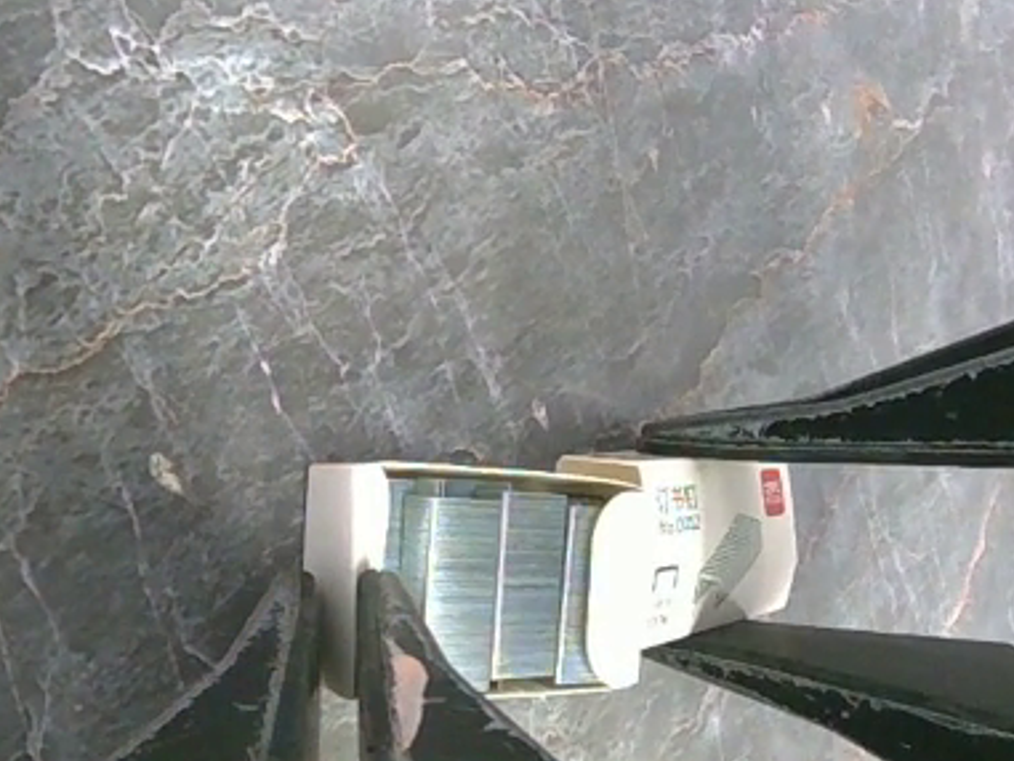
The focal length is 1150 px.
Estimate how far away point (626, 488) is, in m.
0.172
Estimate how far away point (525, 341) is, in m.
0.186
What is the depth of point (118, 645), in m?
0.136
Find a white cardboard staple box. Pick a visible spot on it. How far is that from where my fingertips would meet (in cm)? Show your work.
Where the fingertips would meet: pixel (335, 602), depth ≈ 14.9 cm
White cardboard staple box: pixel (594, 560), depth ≈ 16.8 cm
Forward = object depth - fingertip depth = 16.8 - 14.9 = 1.9 cm
Right of the fingertips ≈ 3.8 cm
Down from the fingertips ≈ -0.4 cm
Straight-line distance = √(forward² + right² + down²) = √(1.9² + 3.8² + (-0.4)²) = 4.3 cm
